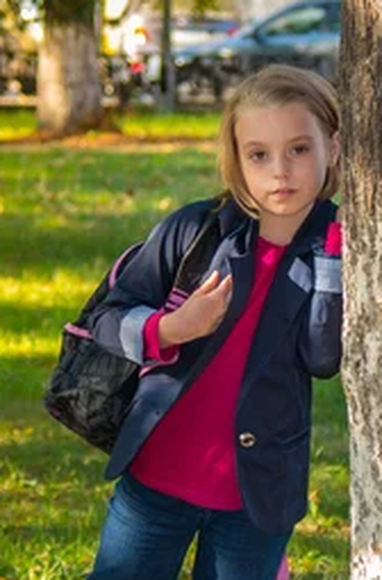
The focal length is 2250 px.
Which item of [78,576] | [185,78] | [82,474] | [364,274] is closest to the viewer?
[364,274]

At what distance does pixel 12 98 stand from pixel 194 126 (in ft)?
21.4

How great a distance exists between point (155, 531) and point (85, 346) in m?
0.40

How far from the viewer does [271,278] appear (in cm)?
451

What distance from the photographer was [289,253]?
4.55 metres

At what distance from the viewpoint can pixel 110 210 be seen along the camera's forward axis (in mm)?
18103

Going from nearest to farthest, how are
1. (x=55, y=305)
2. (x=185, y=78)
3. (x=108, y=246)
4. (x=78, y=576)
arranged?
1. (x=78, y=576)
2. (x=55, y=305)
3. (x=108, y=246)
4. (x=185, y=78)

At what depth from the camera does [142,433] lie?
14.5ft

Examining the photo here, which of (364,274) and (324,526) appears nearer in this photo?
(364,274)

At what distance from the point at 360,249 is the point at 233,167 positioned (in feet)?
1.19

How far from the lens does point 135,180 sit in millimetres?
20708

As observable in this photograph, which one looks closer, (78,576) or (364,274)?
(364,274)

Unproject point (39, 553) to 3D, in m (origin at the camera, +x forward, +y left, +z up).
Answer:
(7.38, 0.50, -0.87)

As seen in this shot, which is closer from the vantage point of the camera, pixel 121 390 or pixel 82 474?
pixel 121 390

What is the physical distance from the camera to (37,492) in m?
8.42

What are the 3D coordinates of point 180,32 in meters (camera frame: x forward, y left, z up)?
(43.32, 0.19, 4.91)

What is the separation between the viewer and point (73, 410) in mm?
4510

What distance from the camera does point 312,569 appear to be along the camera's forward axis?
738 centimetres

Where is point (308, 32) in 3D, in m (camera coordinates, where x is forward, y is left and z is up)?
(34.00, -1.76, 3.86)

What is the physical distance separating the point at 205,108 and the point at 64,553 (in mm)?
26257

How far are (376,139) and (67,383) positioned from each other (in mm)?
797

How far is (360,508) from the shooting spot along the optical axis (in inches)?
172

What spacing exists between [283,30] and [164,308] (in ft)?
98.7
